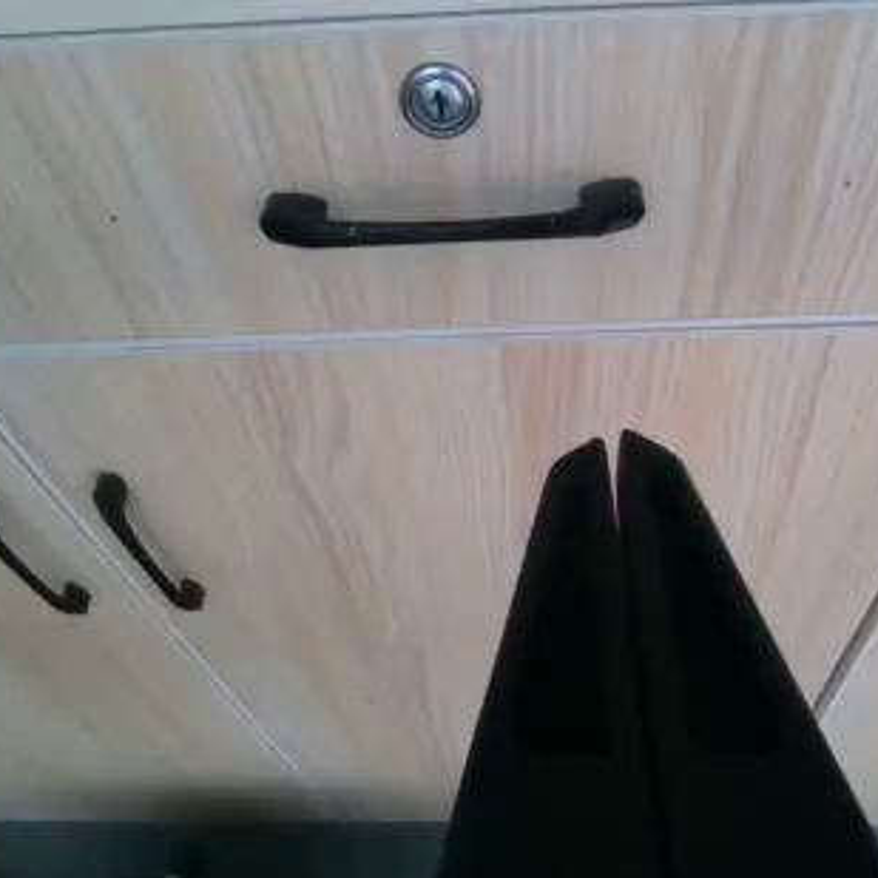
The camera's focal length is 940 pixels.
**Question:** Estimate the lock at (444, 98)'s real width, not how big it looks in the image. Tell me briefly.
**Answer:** Maybe 2.5 centimeters.

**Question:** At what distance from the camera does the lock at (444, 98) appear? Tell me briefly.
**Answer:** It's 29.4 centimeters away.

